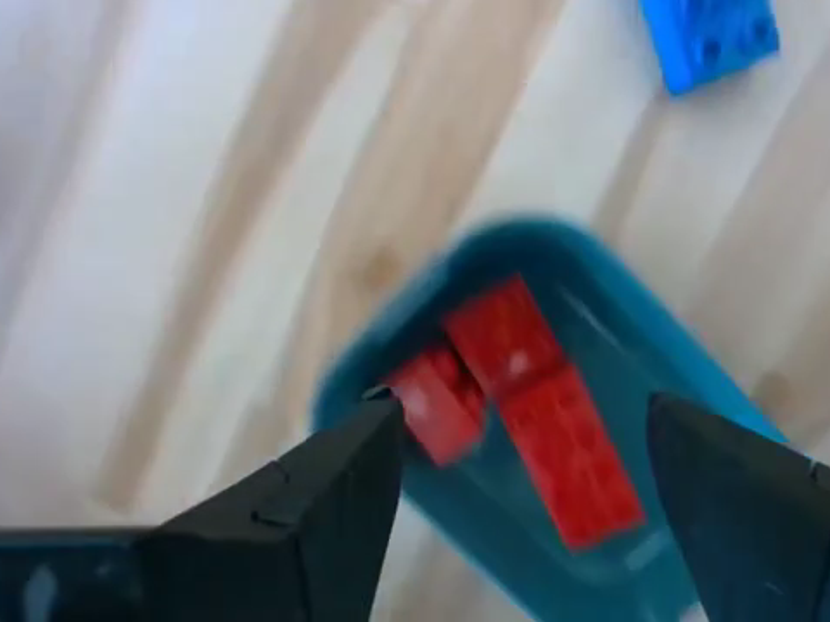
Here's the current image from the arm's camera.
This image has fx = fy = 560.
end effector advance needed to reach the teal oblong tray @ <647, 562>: 2.6 in
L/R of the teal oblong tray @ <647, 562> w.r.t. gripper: Right
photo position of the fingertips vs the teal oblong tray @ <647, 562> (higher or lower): Higher
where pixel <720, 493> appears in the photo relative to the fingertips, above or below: Below
